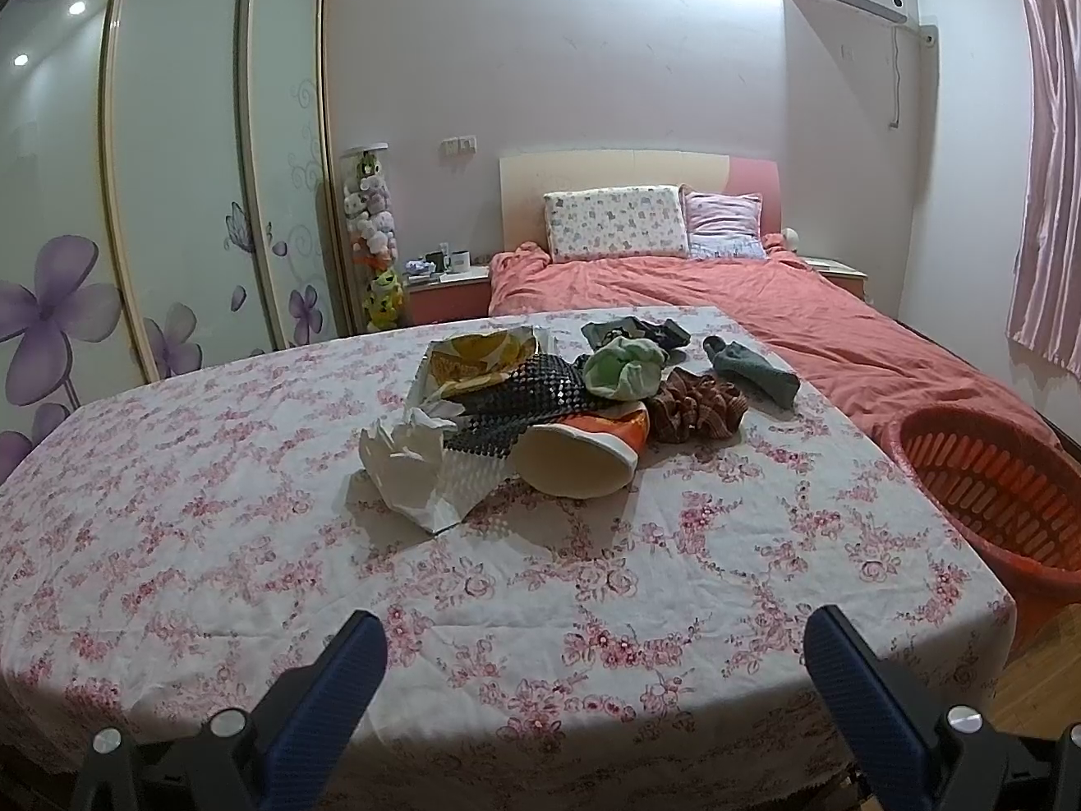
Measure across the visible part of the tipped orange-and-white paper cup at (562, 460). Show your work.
True span ≈ 9.0 cm
Opposite edges: (513, 469), (646, 445)
Apparent span = √((646 − 513)² + (469 − 445)²) = 135 px
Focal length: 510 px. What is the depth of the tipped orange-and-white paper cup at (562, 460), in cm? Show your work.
Depth = focal length × true span ÷ apparent span = 510 × 9.0 ÷ 135 = 34.0 cm
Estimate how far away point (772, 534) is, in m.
0.296
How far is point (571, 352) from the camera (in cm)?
53.5
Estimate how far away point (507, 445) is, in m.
0.333
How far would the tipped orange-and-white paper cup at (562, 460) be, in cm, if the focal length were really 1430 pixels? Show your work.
Depth = focal length × true span ÷ apparent span = 1430 × 9.0 ÷ 135 = 95.3 cm
